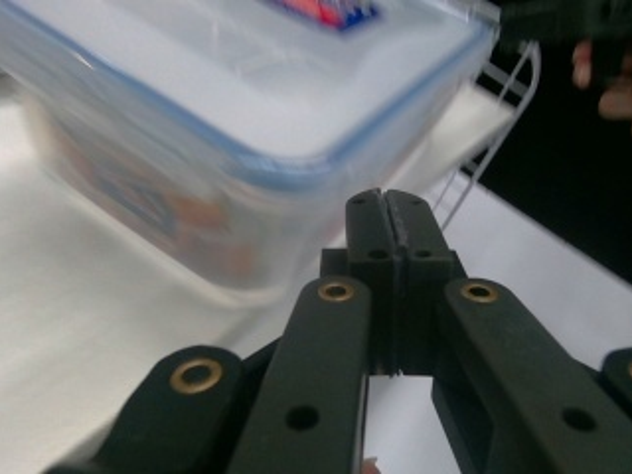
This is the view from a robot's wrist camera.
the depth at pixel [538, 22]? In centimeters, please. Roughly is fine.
25 cm.
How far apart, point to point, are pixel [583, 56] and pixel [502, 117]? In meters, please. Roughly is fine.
0.06 m.
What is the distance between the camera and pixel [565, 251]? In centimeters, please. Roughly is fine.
55 cm.
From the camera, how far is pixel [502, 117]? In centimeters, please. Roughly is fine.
31 cm.
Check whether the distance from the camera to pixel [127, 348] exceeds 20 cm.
Yep.
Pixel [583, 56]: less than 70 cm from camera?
Yep.
